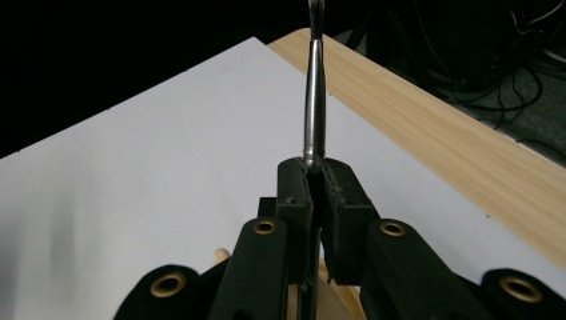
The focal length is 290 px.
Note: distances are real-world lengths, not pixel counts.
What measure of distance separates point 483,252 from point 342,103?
0.196 metres

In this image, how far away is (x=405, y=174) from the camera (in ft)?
0.844

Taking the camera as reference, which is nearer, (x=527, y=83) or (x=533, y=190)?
(x=533, y=190)

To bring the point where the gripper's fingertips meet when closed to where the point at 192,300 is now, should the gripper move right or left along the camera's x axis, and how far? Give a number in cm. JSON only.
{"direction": "left", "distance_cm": 2.6}

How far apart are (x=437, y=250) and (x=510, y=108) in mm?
1225

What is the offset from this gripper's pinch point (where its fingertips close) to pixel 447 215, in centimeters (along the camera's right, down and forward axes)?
(12.0, 3.7, 11.3)

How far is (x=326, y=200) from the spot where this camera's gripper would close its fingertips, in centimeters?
2.4

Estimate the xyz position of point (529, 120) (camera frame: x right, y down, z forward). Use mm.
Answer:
(921, -147, 1076)

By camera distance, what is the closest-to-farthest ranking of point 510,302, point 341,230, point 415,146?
point 510,302 → point 341,230 → point 415,146

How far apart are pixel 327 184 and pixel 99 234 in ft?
0.923

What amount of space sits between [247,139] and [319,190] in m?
0.233

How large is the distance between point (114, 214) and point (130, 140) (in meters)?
0.108

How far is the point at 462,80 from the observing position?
46.52 inches

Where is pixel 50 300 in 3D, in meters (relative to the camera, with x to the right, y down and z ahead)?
(-0.201, 0.122, 0.249)

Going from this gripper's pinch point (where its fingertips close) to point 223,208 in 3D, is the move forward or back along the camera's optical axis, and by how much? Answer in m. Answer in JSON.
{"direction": "forward", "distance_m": 0.160}

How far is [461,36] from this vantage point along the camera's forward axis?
3.540ft

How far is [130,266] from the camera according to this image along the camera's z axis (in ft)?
0.833

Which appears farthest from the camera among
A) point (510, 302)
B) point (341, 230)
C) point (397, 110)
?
point (397, 110)

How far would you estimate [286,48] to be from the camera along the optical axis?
46.3 cm

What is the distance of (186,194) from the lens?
293mm

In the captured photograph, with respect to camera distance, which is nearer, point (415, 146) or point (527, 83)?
point (415, 146)

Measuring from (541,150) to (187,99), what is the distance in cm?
118.6

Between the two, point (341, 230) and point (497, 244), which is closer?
point (341, 230)

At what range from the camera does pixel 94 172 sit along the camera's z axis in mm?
340

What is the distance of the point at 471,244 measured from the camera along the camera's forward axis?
209mm

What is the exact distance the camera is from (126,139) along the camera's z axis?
14.48 inches

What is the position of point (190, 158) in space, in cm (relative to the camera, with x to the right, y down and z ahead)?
(-10.3, -0.2, 32.4)
